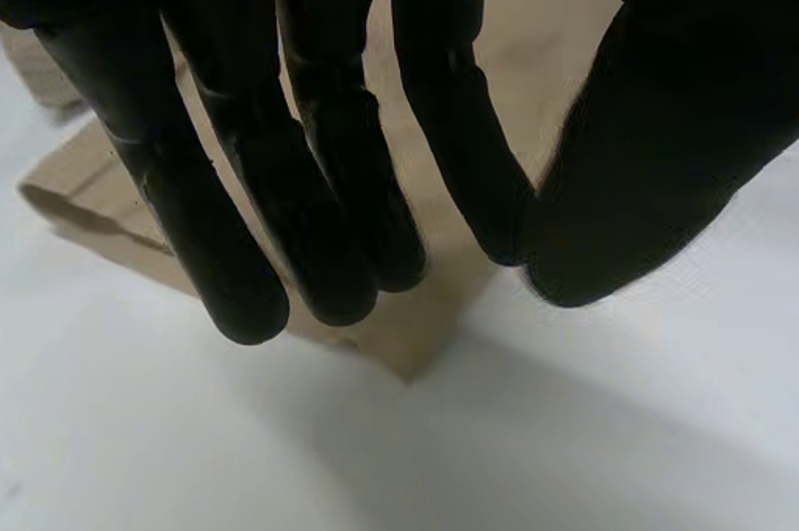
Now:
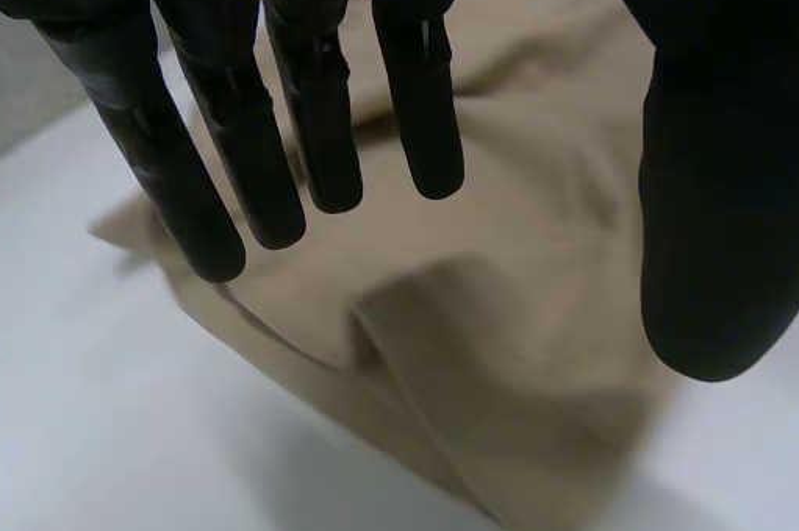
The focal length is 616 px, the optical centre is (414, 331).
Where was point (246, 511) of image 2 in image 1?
[168, 398]
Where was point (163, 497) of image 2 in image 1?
[95, 404]
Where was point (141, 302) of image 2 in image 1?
[40, 249]
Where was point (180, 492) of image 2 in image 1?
[109, 397]
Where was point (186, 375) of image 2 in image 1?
[96, 302]
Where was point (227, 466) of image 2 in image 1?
[146, 367]
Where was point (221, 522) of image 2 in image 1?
[149, 411]
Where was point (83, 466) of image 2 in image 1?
[17, 397]
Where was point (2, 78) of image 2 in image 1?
out of view
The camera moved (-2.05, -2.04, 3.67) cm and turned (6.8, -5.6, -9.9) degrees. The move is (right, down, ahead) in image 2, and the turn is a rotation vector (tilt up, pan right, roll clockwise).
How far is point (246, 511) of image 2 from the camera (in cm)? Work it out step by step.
In image 1: (168, 398)
Lens distortion: small
Corrected for the turn = (168, 398) rotated by (-6.8, 5.6, 9.9) degrees = (218, 432)
Shift in y = 432 − 511 = -79 px
Pixels from centre = 432 − 331 = 101 px
Depth = (focal length × move down − pixels from centre × move ahead) / shift = (616 × (-2.04) − 101 × 3.67) / (-79) = (-1256.64 − 370.67) / (-79) = -1627.31 / (-79) = 20.6 cm
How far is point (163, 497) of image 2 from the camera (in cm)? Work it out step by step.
In image 1: (95, 404)
Lens distortion: small
Corrected for the turn = (95, 404) rotated by (-6.8, 5.6, 9.9) degrees = (150, 424)
Shift in y = 424 − 497 = -73 px
Pixels from centre = 424 − 331 = 93 px
Depth = (focal length × move down − pixels from centre × move ahead) / shift = (616 × (-2.04) − 93 × 3.67) / (-73) = (-1256.64 − 341.31) / (-73) = -1597.95 / (-73) = 21.9 cm
